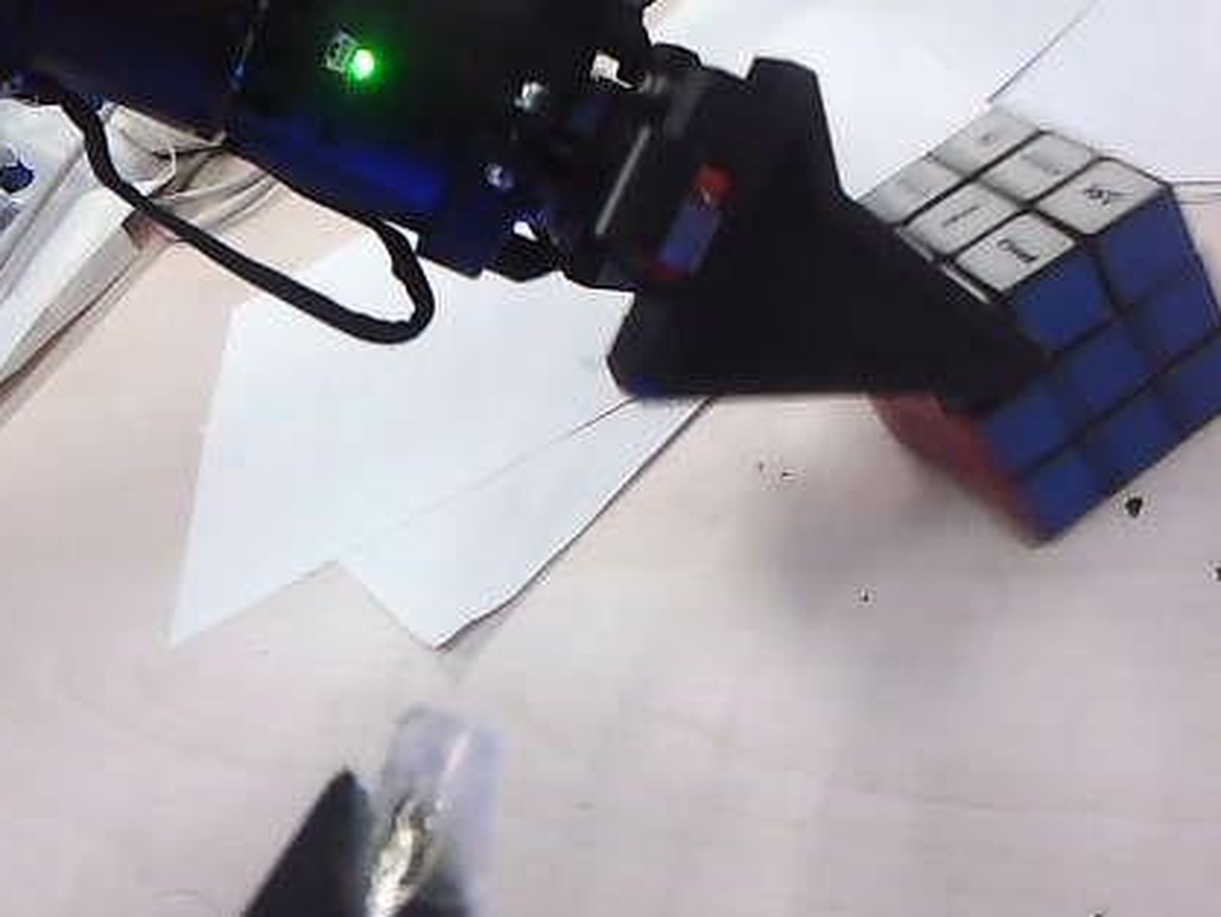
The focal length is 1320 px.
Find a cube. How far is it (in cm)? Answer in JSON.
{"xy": [1058, 235], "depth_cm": 25.0}
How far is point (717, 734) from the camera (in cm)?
28.2
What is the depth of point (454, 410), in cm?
43.7
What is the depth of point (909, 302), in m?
0.244
